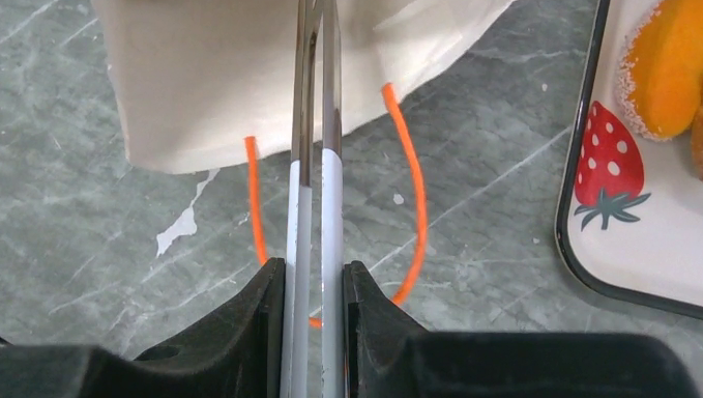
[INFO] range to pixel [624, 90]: 0.290 m.
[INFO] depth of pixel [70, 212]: 0.298 m.
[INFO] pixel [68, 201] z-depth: 0.299 m.
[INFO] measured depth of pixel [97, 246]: 0.296 m.
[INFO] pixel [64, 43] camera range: 0.312 m.
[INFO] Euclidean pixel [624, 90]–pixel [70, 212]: 0.372 m.
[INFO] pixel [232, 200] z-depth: 0.304 m.
